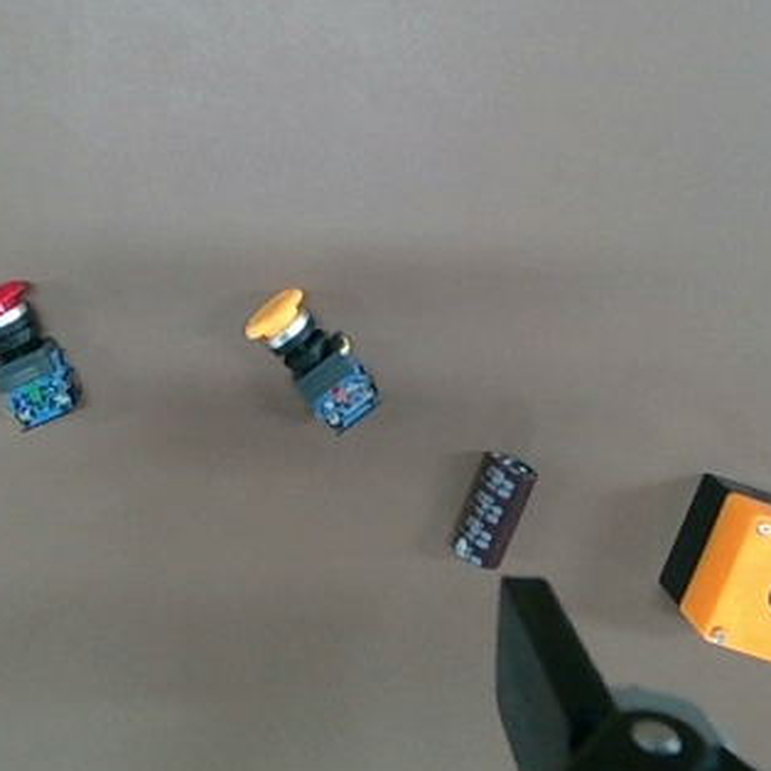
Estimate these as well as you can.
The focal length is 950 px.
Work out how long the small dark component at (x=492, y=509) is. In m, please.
~0.067m
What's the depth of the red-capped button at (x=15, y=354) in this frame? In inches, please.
~20.8in
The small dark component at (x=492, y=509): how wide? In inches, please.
~1.3in
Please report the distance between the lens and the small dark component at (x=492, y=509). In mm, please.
~544mm
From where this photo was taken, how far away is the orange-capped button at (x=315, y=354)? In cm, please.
~52.7cm
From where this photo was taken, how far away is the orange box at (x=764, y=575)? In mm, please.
~514mm
